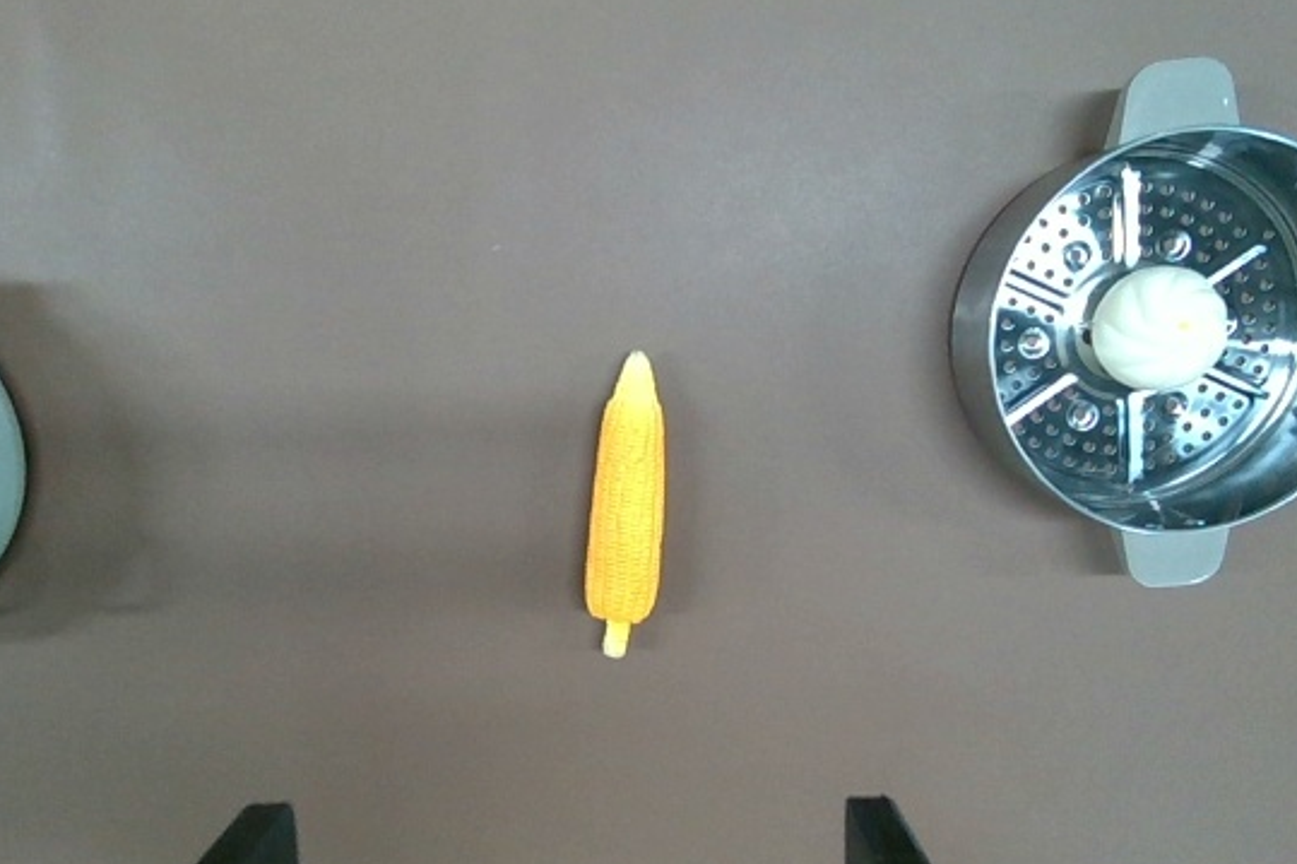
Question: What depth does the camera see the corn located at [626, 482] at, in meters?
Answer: 0.607 meters

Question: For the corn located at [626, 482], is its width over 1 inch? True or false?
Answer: true

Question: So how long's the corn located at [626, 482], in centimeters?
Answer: 21.0 centimeters

